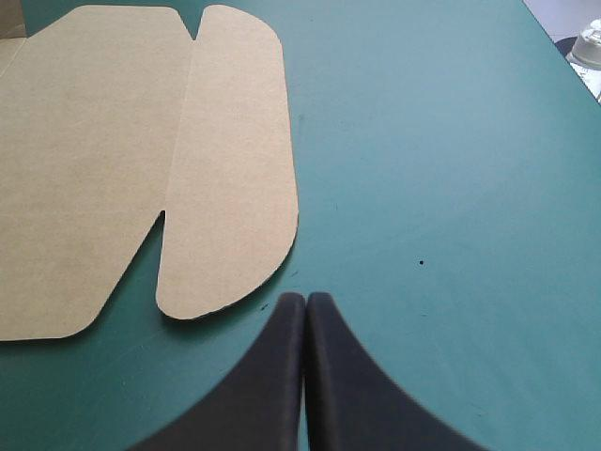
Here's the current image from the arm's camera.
Query: Check whether the distance from the camera to the spot at (x=479, y=220) is below 200mm. True or false?
Result: False
Query: distance camera the spot at (x=475, y=144)
Roughly is fine.
Result: 436mm
Query: Which is further off, the spot at (x=342, y=144) or the spot at (x=115, y=299)?
Result: The spot at (x=342, y=144)
Query: Looking at this photo, what's the depth of the spot at (x=202, y=365)? Roughly is fine.
Result: 272mm
Query: Tell me how far into the scene the spot at (x=202, y=302) sits, measured from the camera. Roughly is fine.
Result: 300mm
Query: Checking: how far is the spot at (x=103, y=426) from my camera right now? Roughly is fine.
Result: 246mm
Query: From the spot at (x=342, y=144), how far is the spot at (x=202, y=302)? Roughly is fine.
Result: 201mm
